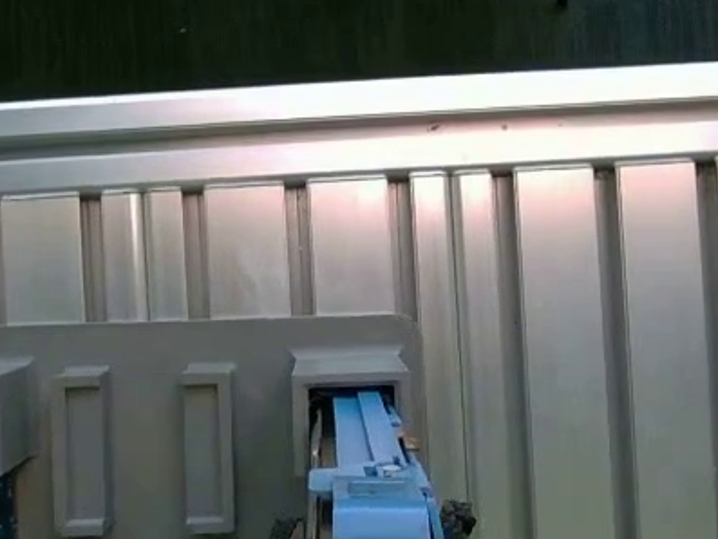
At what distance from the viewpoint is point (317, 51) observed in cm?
108.1

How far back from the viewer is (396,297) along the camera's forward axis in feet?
0.906

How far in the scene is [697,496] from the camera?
28.2cm

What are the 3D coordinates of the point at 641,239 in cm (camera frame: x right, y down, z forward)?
(10.9, -1.2, 28.0)

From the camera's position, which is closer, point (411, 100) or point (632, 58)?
point (411, 100)

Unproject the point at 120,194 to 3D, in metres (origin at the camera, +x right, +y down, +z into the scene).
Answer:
(-0.092, -0.029, 0.270)

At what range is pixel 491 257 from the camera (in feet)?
0.911

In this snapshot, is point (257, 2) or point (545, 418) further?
point (257, 2)

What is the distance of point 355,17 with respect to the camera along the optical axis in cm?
108.5

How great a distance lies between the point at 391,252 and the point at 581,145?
0.084 metres

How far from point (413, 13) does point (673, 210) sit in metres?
0.891

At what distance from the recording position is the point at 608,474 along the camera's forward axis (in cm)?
28.1

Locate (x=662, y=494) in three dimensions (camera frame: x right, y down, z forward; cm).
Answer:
(11.6, 8.6, 28.2)

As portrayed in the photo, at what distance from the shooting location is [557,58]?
1.102m

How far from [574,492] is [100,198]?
21.4 centimetres

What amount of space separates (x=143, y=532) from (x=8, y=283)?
107 mm

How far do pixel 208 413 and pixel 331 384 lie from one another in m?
0.054

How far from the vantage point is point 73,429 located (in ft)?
0.846

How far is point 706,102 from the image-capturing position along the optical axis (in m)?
0.281

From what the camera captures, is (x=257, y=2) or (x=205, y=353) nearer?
(x=205, y=353)

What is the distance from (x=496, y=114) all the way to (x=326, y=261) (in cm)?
8.7
